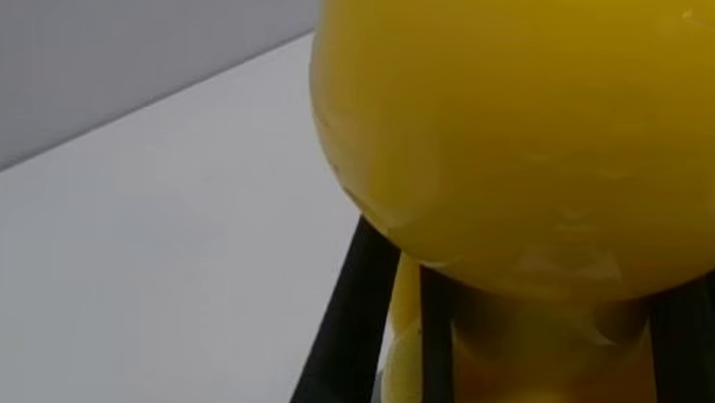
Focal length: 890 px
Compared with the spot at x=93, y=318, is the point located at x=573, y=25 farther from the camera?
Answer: No
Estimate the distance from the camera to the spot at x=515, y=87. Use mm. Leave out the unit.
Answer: 67
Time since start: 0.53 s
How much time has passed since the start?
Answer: 0.53 s have passed since the start.
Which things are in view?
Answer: A large glossy yellow object, dark gripper fingers, a smaller patch of yellow between them, a white surface and a grey background.
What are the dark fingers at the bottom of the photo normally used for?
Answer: Gripping and holding things
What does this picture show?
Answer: A close-up of a shiny, rounded yellow object near dark gripper fingers, with a plain white surface and a grey area behind.
